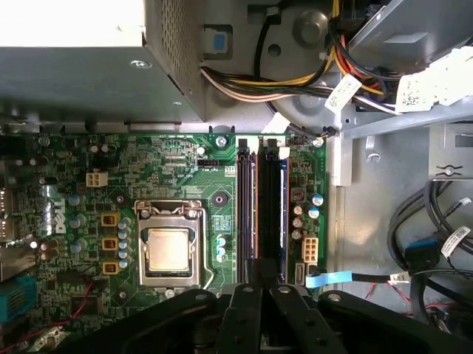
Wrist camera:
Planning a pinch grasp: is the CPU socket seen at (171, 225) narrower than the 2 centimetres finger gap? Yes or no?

no

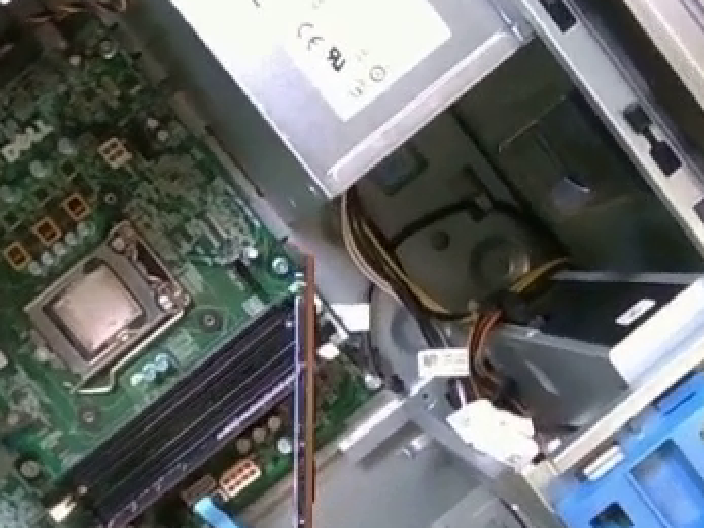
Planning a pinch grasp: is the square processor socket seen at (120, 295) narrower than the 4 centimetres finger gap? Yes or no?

no

